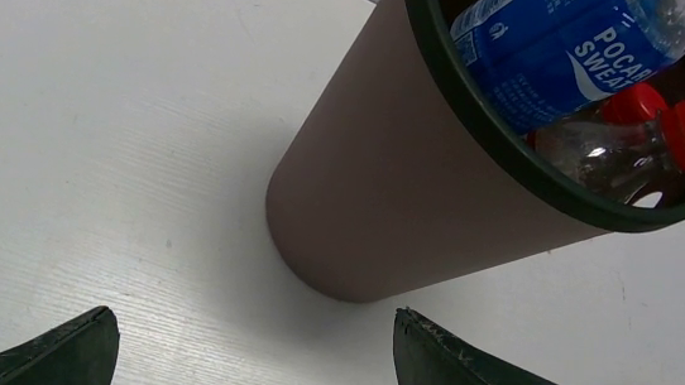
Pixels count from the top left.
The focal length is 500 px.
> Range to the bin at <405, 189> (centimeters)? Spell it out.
Twenty-five centimetres
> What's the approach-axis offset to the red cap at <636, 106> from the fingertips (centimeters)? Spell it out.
Thirteen centimetres
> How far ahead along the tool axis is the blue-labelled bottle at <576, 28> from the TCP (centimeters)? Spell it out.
Ten centimetres
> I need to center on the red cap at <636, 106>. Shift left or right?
Right
